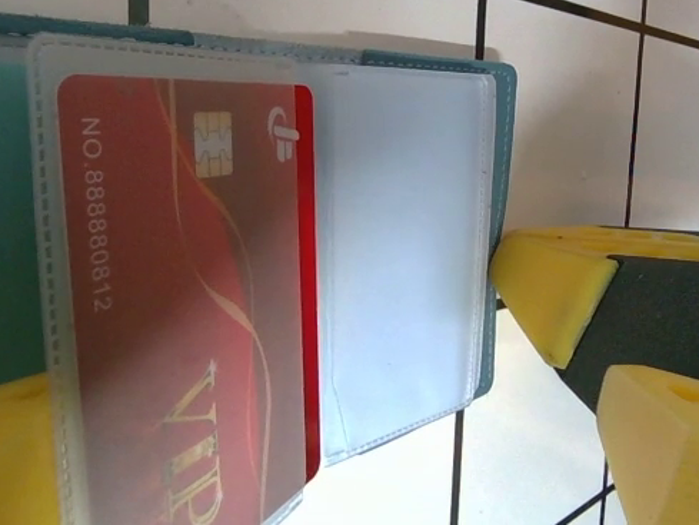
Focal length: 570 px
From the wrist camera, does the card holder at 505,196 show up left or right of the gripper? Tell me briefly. From what I can see, right.
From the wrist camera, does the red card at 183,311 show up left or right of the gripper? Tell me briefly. From what I can see, left.
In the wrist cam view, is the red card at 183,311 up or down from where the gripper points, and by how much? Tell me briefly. 12 millimetres up in the tool frame.
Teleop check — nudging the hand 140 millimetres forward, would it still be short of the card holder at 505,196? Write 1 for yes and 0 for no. 0
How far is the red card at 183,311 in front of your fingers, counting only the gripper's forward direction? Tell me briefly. I'd say 6 millimetres.
